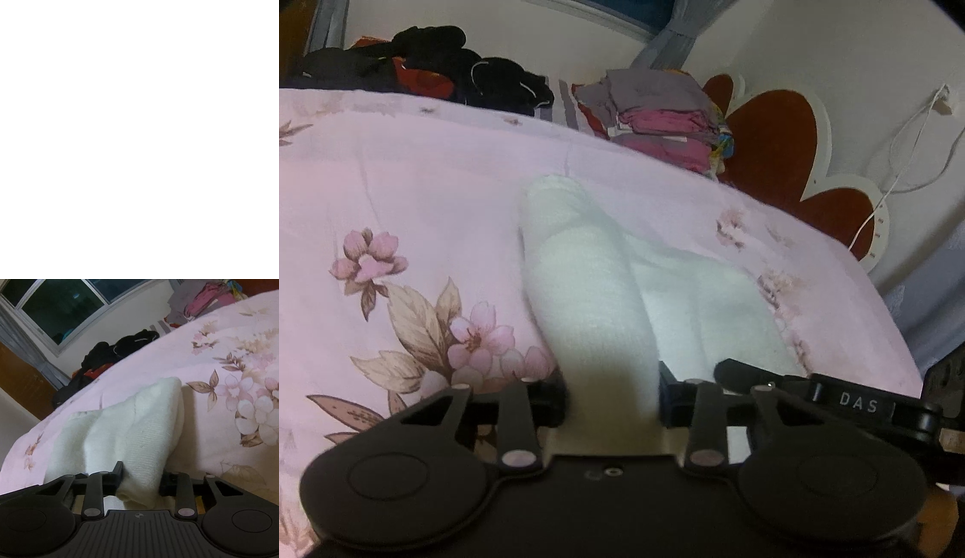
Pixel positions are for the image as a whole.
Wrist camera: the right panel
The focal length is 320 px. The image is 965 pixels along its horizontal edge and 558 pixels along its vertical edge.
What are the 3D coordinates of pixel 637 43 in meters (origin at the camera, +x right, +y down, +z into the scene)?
(0.131, -1.389, 1.387)

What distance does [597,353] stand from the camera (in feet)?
0.455

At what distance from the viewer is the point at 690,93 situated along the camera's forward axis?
122.8cm

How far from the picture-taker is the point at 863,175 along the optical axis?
0.869m

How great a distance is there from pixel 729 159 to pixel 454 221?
148.4 cm

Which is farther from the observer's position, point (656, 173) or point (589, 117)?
point (589, 117)

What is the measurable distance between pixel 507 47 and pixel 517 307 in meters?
1.730

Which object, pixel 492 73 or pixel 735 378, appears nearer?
pixel 735 378

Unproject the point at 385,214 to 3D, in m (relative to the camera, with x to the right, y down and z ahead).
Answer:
(-0.157, -0.053, 0.173)

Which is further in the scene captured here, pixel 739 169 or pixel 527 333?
pixel 739 169

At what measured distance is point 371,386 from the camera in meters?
0.118

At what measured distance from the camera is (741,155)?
1332 mm

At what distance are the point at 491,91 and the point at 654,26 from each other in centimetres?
115.4

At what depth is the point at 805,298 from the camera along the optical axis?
40.9cm

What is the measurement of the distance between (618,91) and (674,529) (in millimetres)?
1518

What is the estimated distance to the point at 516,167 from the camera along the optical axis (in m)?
0.271

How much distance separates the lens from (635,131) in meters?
1.127
